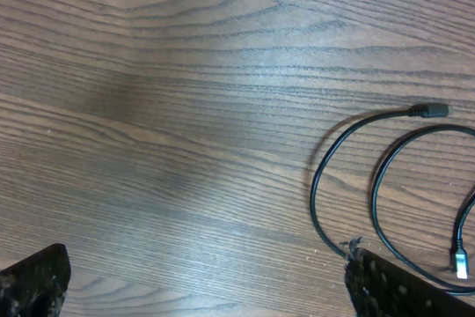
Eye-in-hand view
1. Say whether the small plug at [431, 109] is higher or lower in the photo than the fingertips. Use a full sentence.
In the photo, the small plug at [431, 109] appears higher than the fingertips.
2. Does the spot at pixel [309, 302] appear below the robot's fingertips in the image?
Yes.
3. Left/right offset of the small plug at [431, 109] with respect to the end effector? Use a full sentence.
The left/right gap between the gripper fingers and the small plug at [431, 109] measures 19.1 cm right.
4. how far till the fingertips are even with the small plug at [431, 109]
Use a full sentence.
Depth-wise, along the approach, the small plug at [431, 109] lies in front of the fingers by 16.9 cm.
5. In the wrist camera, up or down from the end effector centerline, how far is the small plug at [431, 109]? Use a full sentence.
The up/down move of the end effector in its own frame that lines it up with the small plug at [431, 109] is 0.3 cm up.
